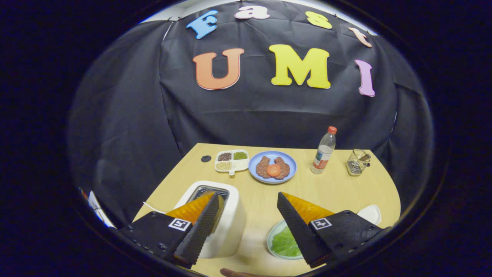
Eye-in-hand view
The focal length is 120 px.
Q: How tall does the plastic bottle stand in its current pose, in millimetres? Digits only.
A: 236
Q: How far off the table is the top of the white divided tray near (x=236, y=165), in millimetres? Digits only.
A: 18
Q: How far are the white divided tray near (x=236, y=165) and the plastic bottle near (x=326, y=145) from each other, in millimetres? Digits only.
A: 388
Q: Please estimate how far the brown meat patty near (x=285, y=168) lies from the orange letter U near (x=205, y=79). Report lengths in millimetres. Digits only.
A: 717
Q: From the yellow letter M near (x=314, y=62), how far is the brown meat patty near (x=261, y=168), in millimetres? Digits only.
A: 728
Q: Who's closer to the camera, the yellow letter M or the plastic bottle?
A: plastic bottle
